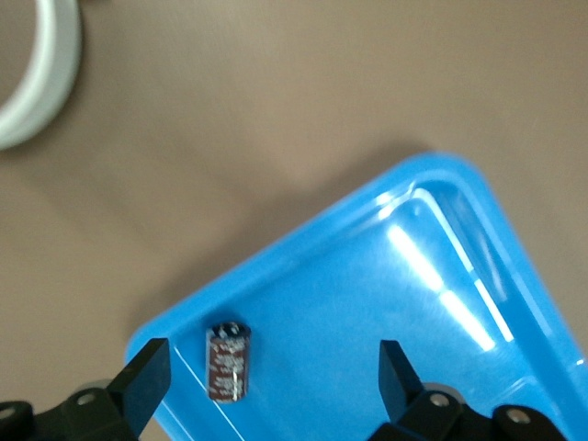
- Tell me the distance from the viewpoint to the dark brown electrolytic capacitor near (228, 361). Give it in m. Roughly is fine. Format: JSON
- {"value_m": 0.23}
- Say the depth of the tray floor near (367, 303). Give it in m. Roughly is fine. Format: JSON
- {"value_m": 0.25}
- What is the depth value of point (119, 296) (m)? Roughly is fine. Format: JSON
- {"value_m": 0.26}
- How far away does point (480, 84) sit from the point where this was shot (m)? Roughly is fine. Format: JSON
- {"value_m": 0.23}
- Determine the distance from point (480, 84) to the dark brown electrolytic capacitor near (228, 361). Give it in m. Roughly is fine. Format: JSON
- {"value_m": 0.24}
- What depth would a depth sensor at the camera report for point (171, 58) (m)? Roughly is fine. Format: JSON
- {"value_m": 0.23}
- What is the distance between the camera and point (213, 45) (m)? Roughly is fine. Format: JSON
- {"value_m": 0.23}
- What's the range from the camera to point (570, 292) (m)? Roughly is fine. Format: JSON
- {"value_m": 0.25}
